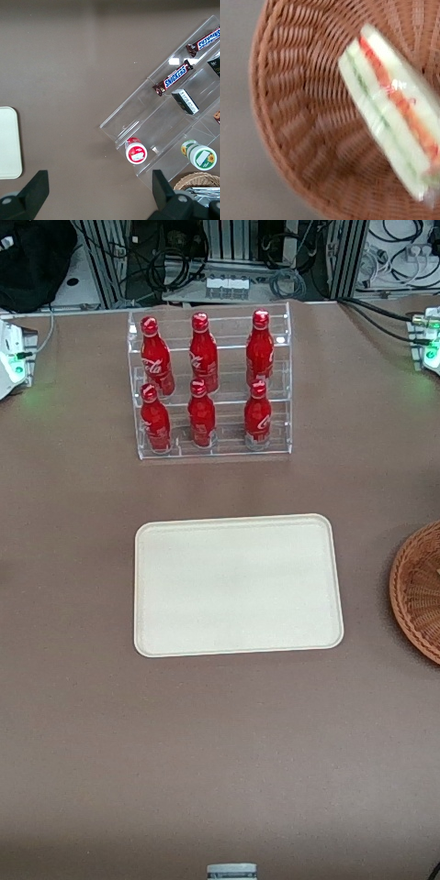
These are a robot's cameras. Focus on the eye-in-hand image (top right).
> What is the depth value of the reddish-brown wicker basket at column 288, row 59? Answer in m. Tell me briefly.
It's about 0.362 metres away.
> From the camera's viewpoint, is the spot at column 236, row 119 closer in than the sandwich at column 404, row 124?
no
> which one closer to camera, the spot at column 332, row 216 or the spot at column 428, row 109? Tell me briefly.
The closer one is the spot at column 428, row 109.
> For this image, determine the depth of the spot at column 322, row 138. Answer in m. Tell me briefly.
Roughly 0.397 metres.
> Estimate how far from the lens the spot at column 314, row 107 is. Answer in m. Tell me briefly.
Around 0.390 metres.
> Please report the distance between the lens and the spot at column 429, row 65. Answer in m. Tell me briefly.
The depth is 0.352 metres.
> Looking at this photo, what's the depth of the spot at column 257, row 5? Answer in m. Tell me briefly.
It's about 0.388 metres away.
